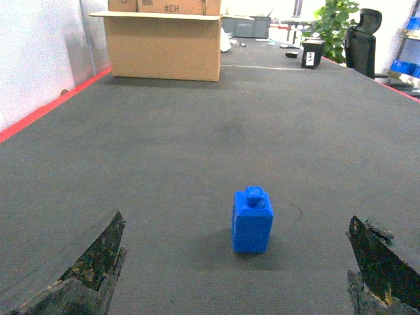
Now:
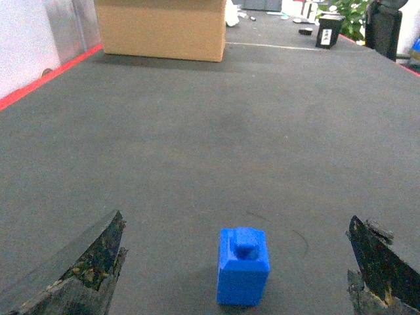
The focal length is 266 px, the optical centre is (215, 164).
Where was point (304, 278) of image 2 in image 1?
[300, 234]
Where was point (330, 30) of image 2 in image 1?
[313, 53]
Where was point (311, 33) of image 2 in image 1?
[296, 56]
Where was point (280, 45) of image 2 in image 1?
[270, 67]
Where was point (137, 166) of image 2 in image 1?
[156, 162]
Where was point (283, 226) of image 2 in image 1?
[282, 201]
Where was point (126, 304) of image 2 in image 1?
[162, 254]
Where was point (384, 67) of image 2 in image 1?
[364, 84]
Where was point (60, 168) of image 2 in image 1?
[91, 165]
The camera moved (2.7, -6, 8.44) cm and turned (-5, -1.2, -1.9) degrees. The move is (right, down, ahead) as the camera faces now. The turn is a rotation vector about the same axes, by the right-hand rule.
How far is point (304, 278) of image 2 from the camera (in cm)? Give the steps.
In image 1: (300, 234)
Lens distortion: small
Corrected for the turn = (300, 234) rotated by (5, 1.2, 1.9) degrees = (303, 213)
Shift in y = 213 − 278 = -65 px
Pixels from centre = 213 − 164 = 49 px
Depth = (focal length × move down − pixels from centre × move ahead) ÷ shift = (266 × (-6) − 49 × 8.44) ÷ (-65) = (-1596 − 413.56) ÷ (-65) = -2009.56 ÷ (-65) = 30.9 cm
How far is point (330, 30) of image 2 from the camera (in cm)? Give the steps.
In image 1: (313, 53)
Lens distortion: small
Corrected for the turn = (313, 53) rotated by (5, 1.2, 1.9) degrees = (328, 27)
Shift in y = 27 − 30 = -3 px, too small to triangulate
Depth by eye ≈ 128.8 cm
